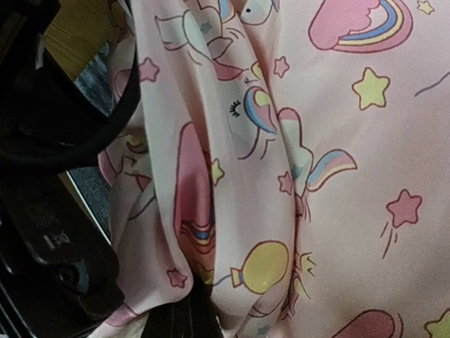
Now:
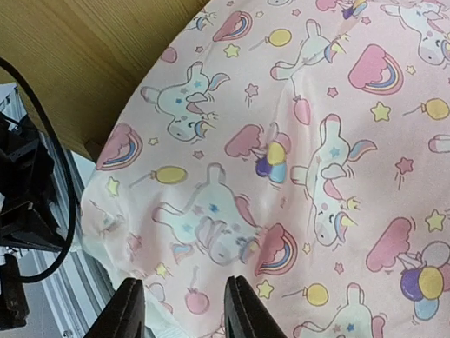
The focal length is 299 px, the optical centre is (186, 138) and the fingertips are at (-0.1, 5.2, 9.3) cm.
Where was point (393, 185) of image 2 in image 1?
[375, 246]
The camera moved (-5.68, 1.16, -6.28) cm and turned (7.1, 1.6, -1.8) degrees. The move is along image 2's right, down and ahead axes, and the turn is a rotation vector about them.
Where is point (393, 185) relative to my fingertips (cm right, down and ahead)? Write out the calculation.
Same point in image 1: (375, 246)
Lens distortion: large, but it mostly cancels out here
With the camera's turn undone = (375, 246) rotated by (-7.1, -1.6, 1.8) degrees = (369, 294)
Shift in y = 294 − 185 = 109 px
Pixels from centre = 294 − 138 = 156 px
Depth = (focal length × move down − pixels from centre × move ahead) / shift = (299 × 1.16 − 156 × (-6.28)) / 109 = (346.84 − (-979.68)) / 109 = 1326.52 / 109 = 12.2 cm
Right of the camera ≈ 10.2 cm
Down from the camera ≈ 2.3 cm
Offset = (right, down, depth) − fingertips = (10.2, 2.3, 12.2) − (-0.1, 5.2, 9.3) = (10.3, -2.9, 2.9) cm
Would closing now pinch that exact spot? no
